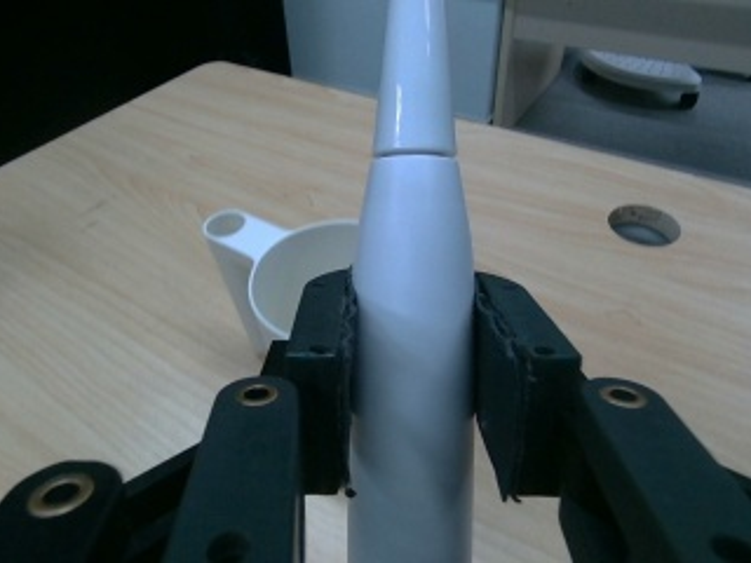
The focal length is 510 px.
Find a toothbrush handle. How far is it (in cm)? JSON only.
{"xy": [414, 341], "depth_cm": 8.9}
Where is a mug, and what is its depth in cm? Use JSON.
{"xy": [282, 282], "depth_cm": 23.5}
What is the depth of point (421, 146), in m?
0.092
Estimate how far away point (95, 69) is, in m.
1.166
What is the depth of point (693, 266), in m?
0.344
